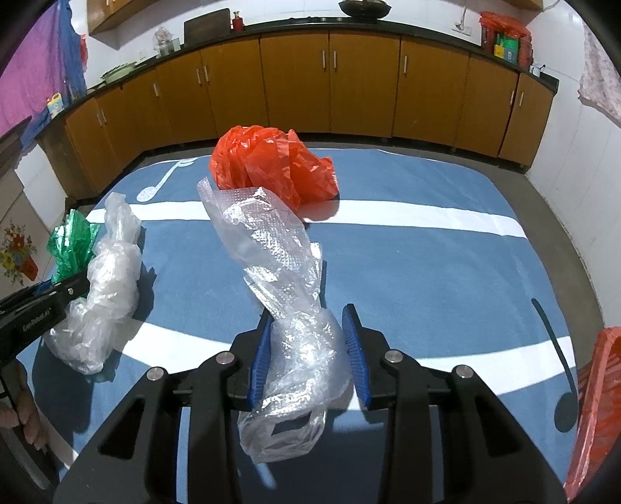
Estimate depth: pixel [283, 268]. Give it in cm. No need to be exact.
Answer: roughly 10 cm
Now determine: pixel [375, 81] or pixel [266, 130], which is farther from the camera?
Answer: pixel [375, 81]
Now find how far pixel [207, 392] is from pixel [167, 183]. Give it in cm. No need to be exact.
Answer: roughly 28 cm
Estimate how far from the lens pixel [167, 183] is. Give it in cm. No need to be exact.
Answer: roughly 25 cm
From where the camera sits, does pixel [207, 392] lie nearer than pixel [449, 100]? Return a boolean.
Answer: true
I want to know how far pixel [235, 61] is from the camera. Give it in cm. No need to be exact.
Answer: roughly 99 cm
